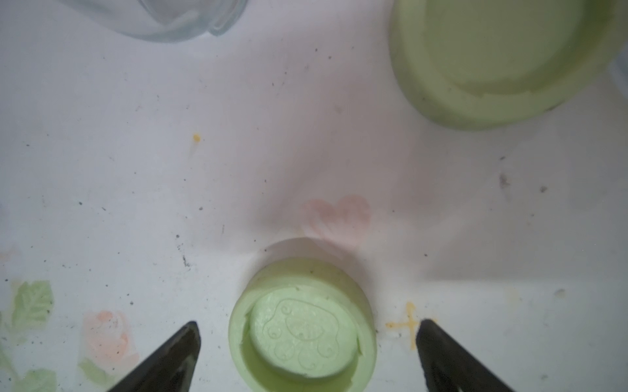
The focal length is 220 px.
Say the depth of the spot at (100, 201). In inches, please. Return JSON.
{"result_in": 5.4}

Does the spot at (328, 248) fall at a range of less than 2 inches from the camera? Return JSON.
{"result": false}

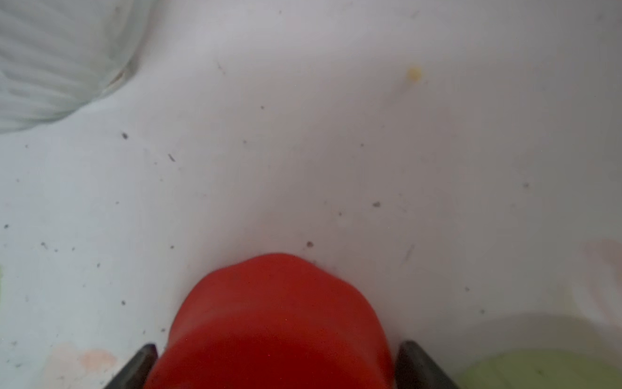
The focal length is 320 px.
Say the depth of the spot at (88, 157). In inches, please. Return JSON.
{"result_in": 3.8}

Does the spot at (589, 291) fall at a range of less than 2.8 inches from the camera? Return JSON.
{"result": false}

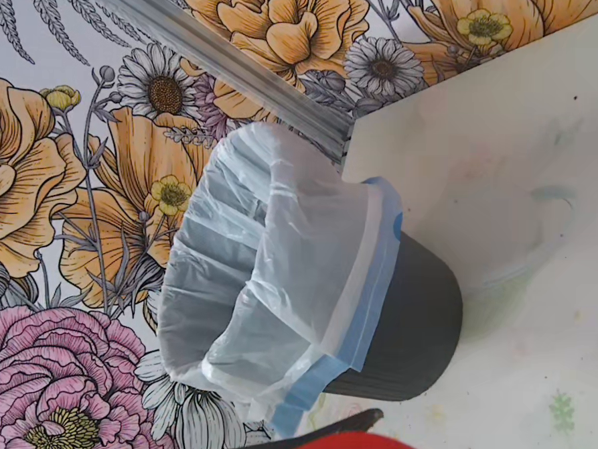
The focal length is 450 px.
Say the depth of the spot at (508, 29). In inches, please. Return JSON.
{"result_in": 22.2}

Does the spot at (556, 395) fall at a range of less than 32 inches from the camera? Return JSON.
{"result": true}

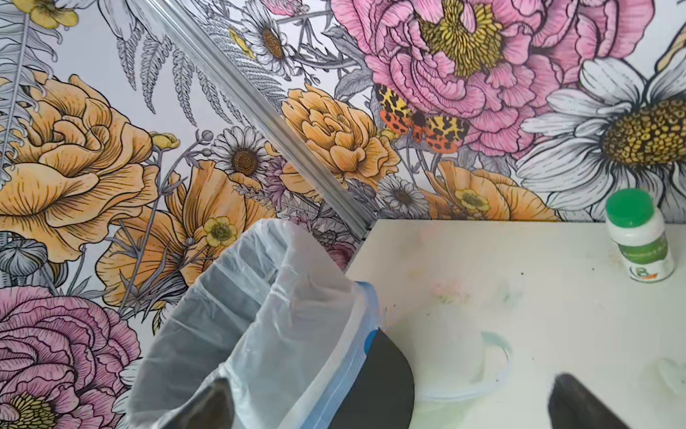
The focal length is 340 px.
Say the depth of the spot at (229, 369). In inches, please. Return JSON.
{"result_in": 11.8}

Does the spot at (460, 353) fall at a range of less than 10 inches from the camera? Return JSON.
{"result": false}

